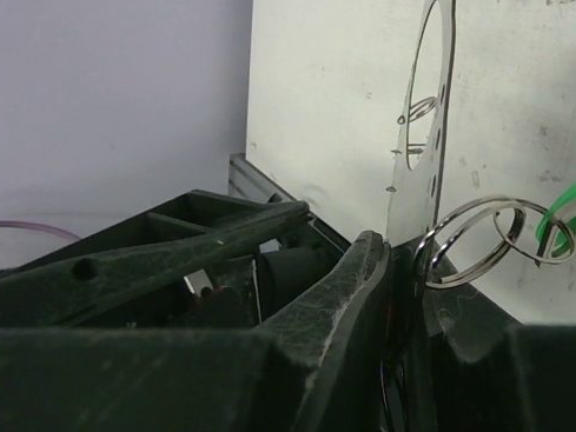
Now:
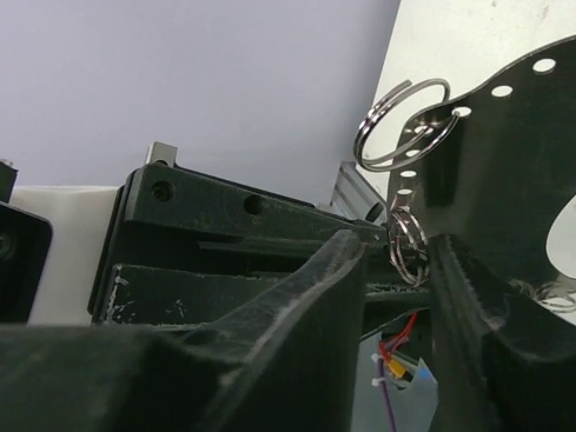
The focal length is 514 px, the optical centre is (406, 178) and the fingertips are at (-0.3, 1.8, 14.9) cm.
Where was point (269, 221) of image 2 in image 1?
[113, 275]
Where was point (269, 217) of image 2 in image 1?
[108, 272]
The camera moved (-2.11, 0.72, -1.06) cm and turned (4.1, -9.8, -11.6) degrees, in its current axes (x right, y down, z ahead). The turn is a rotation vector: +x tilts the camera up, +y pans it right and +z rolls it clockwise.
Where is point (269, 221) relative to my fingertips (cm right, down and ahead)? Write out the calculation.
Same point in image 1: (113, 275)
Lens distortion: small
Corrected for the turn = (113, 275) rotated by (-4.1, 9.8, 11.6) degrees = (201, 255)
Parallax in x = 201 - 269 = -68 px
Pixels from centre = 201 - 406 = -205 px
Depth = (focal length * move right - pixels from centre * move ahead) / parallax = (514 * (-2.11) - (-205) * (-1.06)) / (-68) = (-1084.54 - 217.3) / (-68) = -1301.84 / (-68) = 19.1 cm
Right of the camera = (x - centre x) * depth / focal length = (269 - 406) * 19.1 / 514 = -5.1 cm
Down from the camera = (y - centre y) * depth / focal length = (221 - 178) * 19.1 / 514 = 1.6 cm
Offset = (right, down, depth) - fingertips = (-5.1, 1.6, 19.1) - (-0.3, 1.8, 14.9) = (-4.8, -0.2, 4.2) cm
Would closing now pinch that exact spot? no
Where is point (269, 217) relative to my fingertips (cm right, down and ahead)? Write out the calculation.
Same point in image 1: (108, 272)
Lens distortion: small
Corrected for the turn = (108, 272) rotated by (-4.1, 9.8, 11.6) degrees = (198, 252)
Parallax in x = 198 - 269 = -71 px
Pixels from centre = 198 - 406 = -208 px
Depth = (focal length * move right - pixels from centre * move ahead) / parallax = (514 * (-2.11) - (-208) * (-1.06)) / (-71) = (-1084.54 - 220.48) / (-71) = -1305.02 / (-71) = 18.4 cm
Right of the camera = (x - centre x) * depth / focal length = (269 - 406) * 18.4 / 514 = -4.9 cm
Down from the camera = (y - centre y) * depth / focal length = (217 - 178) * 18.4 / 514 = 1.4 cm
Offset = (right, down, depth) - fingertips = (-4.9, 1.4, 18.4) - (-0.3, 1.8, 14.9) = (-4.6, -0.4, 3.5) cm
Would closing now pinch that exact spot? no
